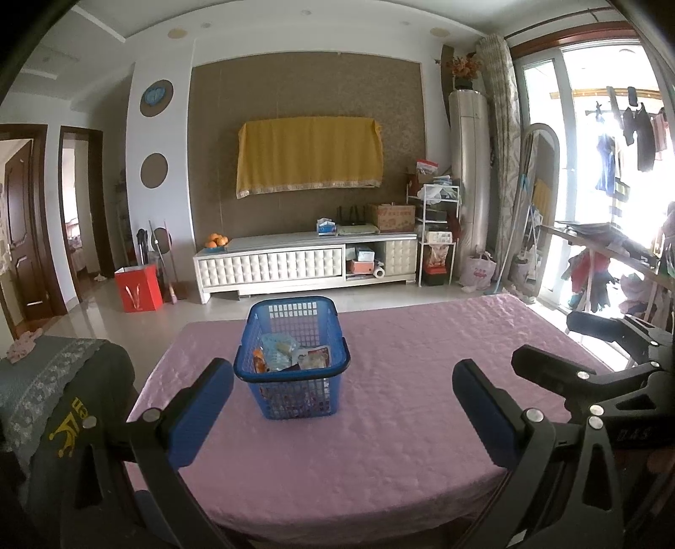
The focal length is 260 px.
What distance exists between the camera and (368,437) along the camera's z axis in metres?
0.369

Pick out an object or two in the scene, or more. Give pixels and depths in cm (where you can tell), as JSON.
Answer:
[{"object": "red bag", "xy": [138, 289], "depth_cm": 156.0}, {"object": "clothes rack", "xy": [599, 246]}, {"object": "blue plastic basket", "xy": [291, 359]}, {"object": "pink table", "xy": [401, 422], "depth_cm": 39.6}, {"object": "grey lace cover", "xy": [50, 380]}, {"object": "white TV cabinet", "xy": [304, 262], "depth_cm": 184.4}]

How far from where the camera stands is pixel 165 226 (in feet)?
5.882

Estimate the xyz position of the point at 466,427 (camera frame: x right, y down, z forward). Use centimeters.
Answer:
(22.2, 25.5, 36.4)

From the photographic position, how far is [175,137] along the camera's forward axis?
156.5 cm

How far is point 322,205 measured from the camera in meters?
2.030

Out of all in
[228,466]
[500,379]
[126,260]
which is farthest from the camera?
[126,260]

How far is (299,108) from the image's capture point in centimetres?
169.4

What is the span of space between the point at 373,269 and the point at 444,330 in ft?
4.364

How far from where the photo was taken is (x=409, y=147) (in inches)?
76.76

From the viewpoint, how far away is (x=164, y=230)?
1789 millimetres

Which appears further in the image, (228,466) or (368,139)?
(368,139)

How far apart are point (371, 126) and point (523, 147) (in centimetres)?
131.1

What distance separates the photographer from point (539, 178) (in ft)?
6.313

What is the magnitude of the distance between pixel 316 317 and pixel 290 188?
155.4cm

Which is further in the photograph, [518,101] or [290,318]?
[518,101]

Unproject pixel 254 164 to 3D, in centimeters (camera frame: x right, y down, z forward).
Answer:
(-65.8, -89.5, 175.5)

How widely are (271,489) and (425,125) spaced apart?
2.473 metres
